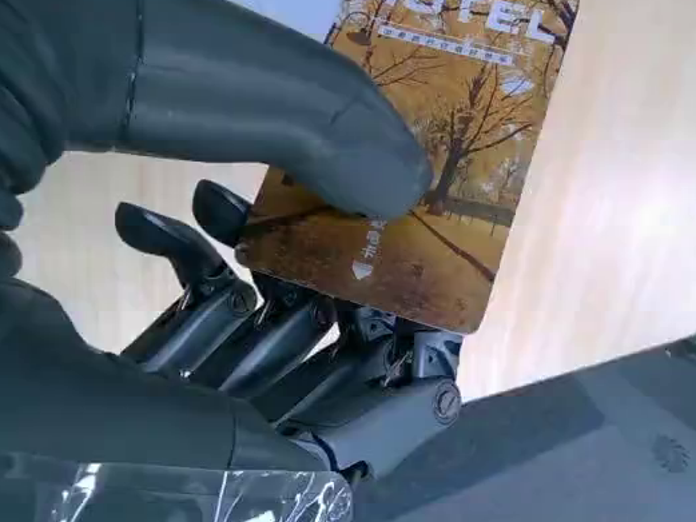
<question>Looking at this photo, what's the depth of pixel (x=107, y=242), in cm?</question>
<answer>25.4</answer>
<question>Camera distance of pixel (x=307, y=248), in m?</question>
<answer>0.126</answer>
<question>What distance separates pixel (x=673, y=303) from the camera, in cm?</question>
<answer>53.0</answer>
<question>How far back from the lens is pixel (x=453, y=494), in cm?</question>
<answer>170.3</answer>
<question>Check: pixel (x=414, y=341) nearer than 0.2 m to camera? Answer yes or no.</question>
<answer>yes</answer>
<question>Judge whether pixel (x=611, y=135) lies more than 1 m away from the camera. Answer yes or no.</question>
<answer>no</answer>
